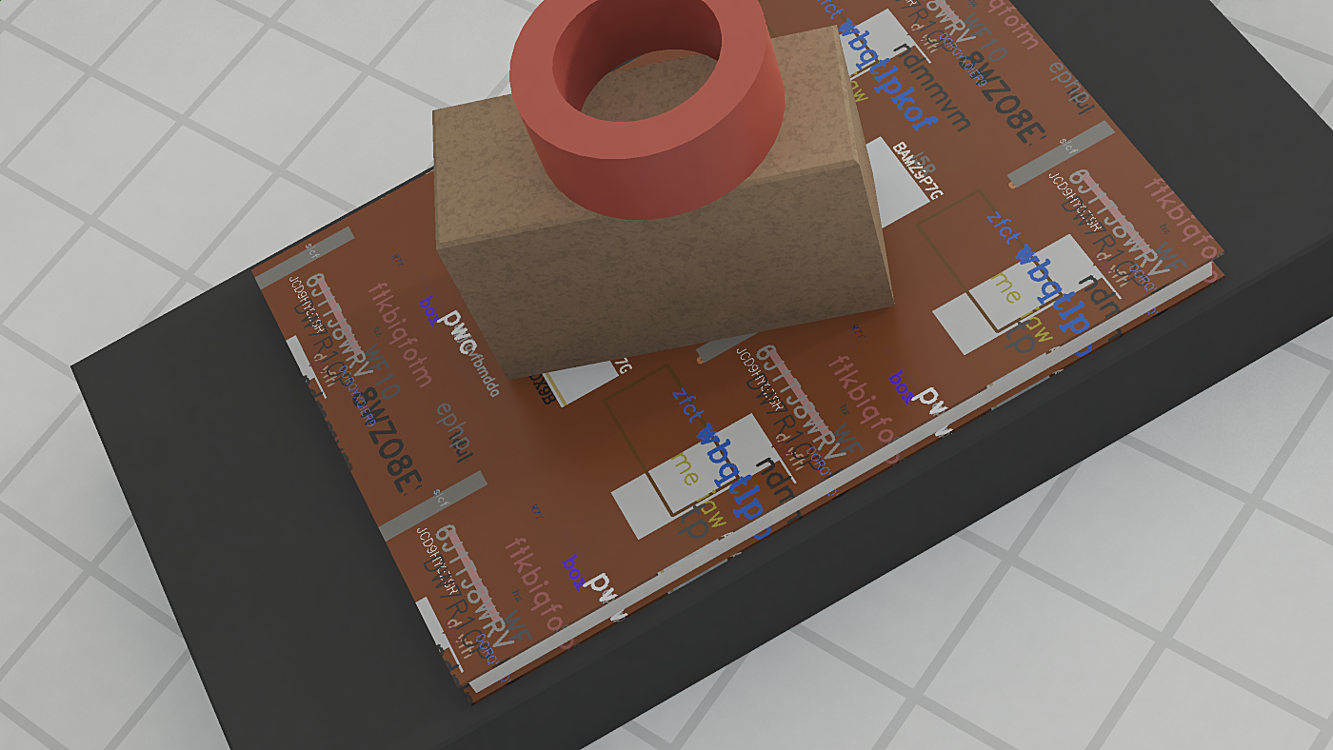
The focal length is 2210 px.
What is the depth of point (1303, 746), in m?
0.424
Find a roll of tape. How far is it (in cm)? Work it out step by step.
Pixel: (663, 147)
Edge pixels: (518, 109), (784, 109)
Span in pixels = 784 − 518 = 266 px
Real span ≈ 4.9 cm
Depth = focal length × real span ÷ span in pixels = 2210 × 4.9 ÷ 266 = 40.7 cm
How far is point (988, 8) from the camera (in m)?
0.481
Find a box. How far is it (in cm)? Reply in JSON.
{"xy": [672, 269], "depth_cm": 42.9}
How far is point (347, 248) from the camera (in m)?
0.486
